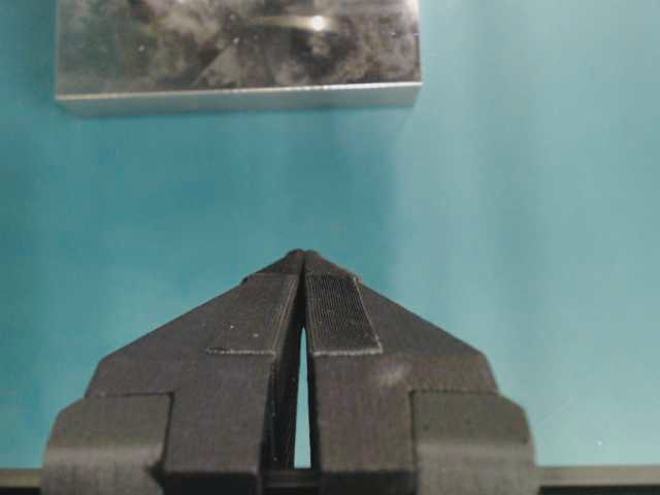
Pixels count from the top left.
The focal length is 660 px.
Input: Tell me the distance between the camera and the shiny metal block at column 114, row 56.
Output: around 265 mm
